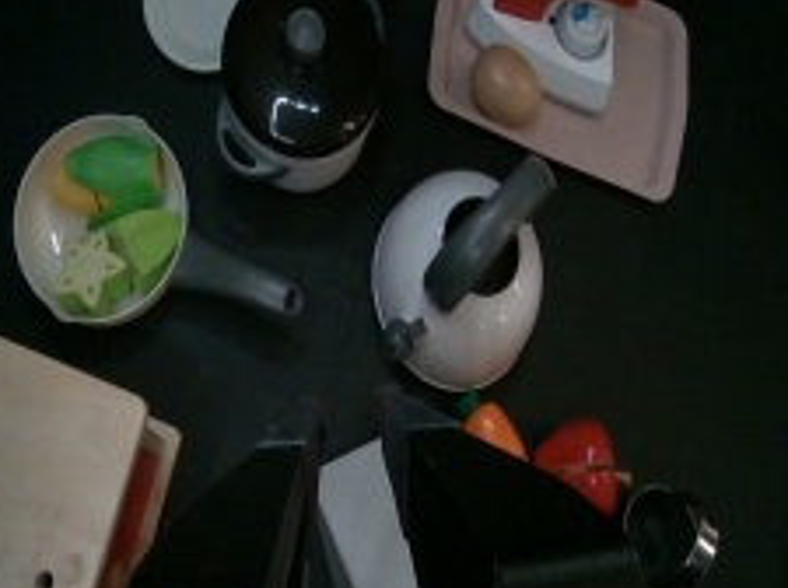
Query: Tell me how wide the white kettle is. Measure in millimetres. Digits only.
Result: 112
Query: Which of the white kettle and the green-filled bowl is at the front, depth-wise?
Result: white kettle
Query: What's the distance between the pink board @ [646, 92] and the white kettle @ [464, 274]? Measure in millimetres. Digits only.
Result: 280
